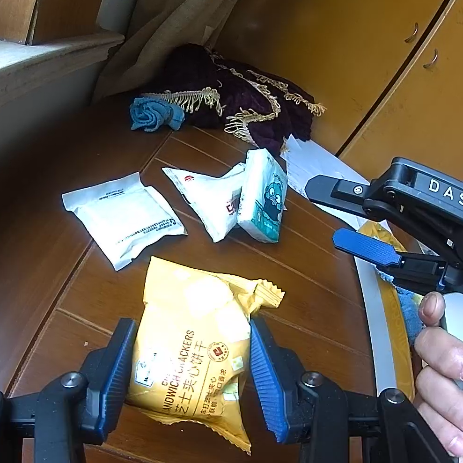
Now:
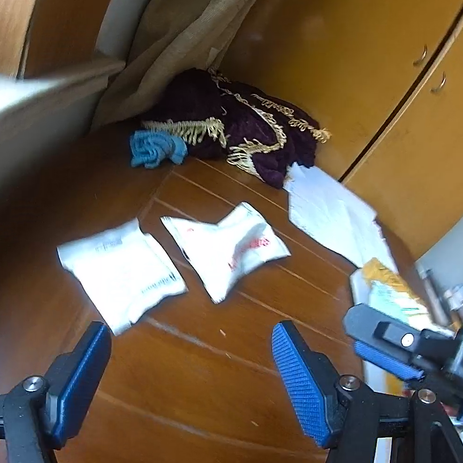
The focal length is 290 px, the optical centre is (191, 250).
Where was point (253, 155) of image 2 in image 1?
[249, 124]
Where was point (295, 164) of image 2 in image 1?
[291, 136]
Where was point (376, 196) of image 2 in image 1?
[373, 169]
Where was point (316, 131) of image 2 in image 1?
[311, 105]
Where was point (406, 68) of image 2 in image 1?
[399, 45]
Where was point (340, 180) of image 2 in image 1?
[336, 154]
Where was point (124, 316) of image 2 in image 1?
[125, 253]
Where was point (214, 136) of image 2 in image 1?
[210, 104]
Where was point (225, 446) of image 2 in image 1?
hidden
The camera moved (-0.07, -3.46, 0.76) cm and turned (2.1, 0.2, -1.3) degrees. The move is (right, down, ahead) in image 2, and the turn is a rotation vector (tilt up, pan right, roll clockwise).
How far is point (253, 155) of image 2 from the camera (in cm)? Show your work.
Same point in image 1: (249, 124)
Lens distortion: too large to triangulate
Depth ≈ 41.4 cm
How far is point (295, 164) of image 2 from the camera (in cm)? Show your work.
Same point in image 1: (291, 136)
Lens distortion: too large to triangulate
Depth ≈ 52.1 cm
